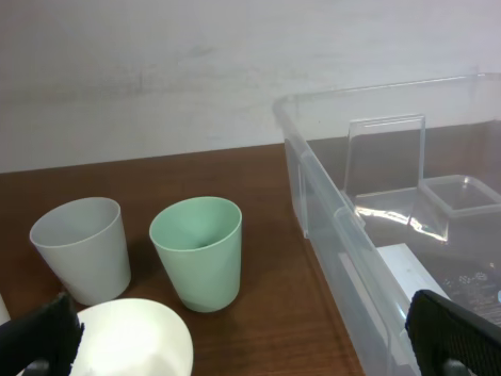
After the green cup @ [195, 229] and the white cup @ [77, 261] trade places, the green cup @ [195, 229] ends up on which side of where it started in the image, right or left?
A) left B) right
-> A) left
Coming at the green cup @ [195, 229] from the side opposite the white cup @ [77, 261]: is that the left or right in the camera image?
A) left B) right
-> B) right
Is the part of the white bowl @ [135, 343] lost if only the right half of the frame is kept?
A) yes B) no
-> A) yes
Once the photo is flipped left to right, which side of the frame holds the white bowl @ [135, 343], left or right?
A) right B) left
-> A) right
